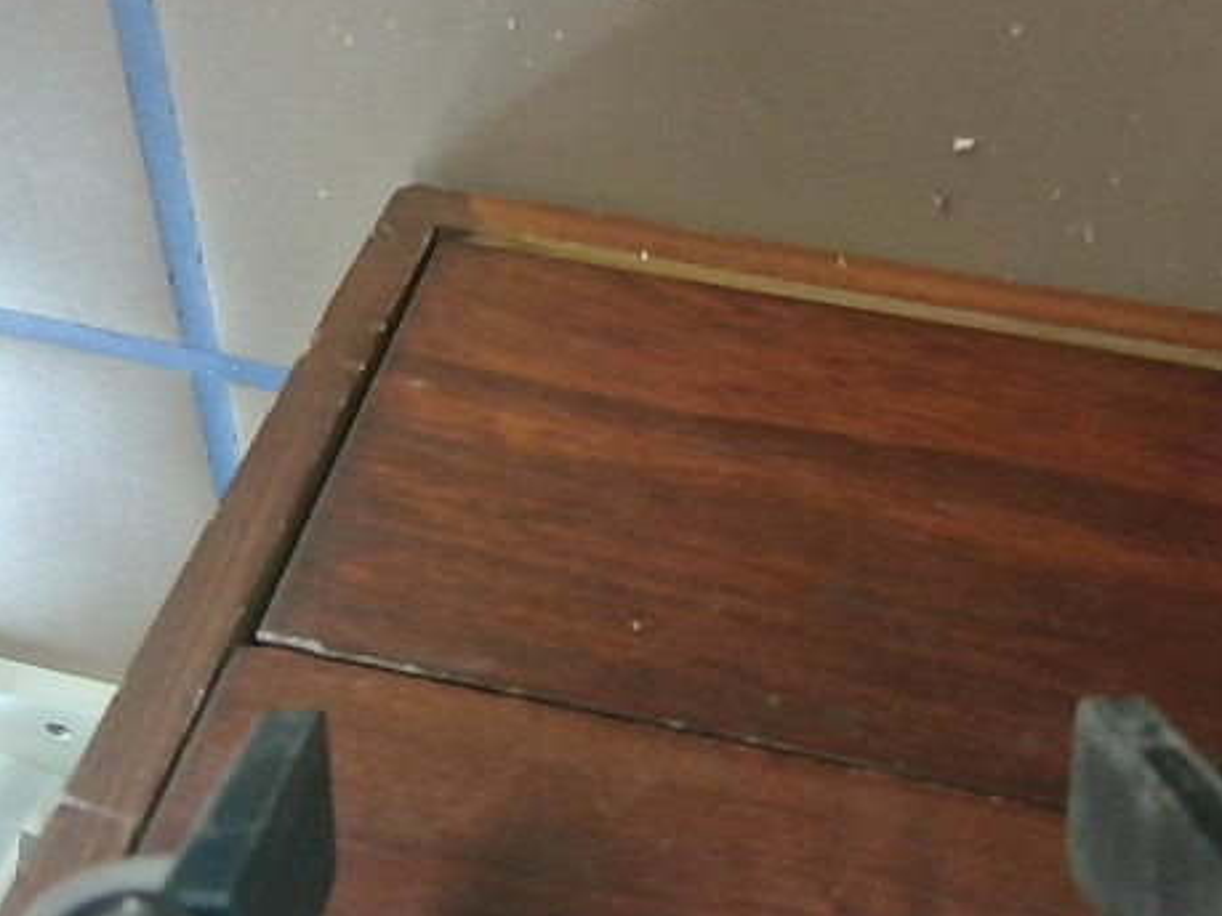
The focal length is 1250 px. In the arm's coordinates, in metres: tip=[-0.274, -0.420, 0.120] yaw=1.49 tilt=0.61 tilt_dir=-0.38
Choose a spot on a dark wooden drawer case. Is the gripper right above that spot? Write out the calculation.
Dark wooden drawer case: pixel (701, 573)
Going straight down, the gripper lands at: (802, 171)
Error right in the image ≈ -0.005 m
Error up in the image ≈ -0.014 m
Image right, in the arm's axes = (cos(yaw), sin(yaw)) = (cos(1.49), sin(1.49)) = (0.081, 0.997)
Image up, in the arm's axes = (-sin(yaw), cos(yaw)) = (-0.997, 0.081)
Move = error right * image right + error up * image up = -0.005 * (0.081, 0.997) + (-0.014) * (-0.997, 0.081) = (0.014, -0.006) m
Goal = tip + move = (-0.274, -0.420) + (0.014, -0.006) = (-0.260, -0.426) m
Length of the move = sqrt(0.014^2 + (-0.006)^2) = 0.015 m
Lined up (within 0.02 m)? 0.015 < 0.02, so yes
